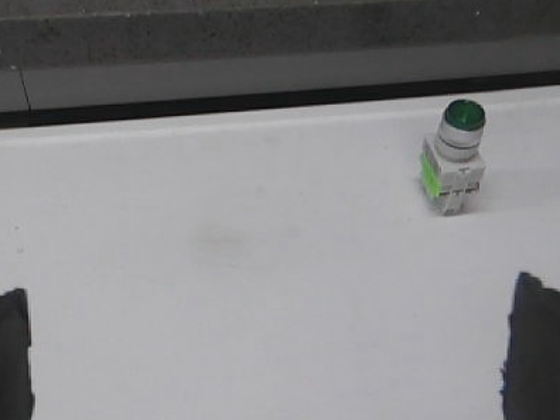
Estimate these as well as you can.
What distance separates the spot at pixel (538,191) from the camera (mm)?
roughly 500 mm
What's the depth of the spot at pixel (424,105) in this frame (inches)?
roughly 22 in
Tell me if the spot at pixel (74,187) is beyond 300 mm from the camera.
yep
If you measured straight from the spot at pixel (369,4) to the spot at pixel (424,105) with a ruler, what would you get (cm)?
roughly 11 cm
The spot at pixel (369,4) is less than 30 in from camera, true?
yep
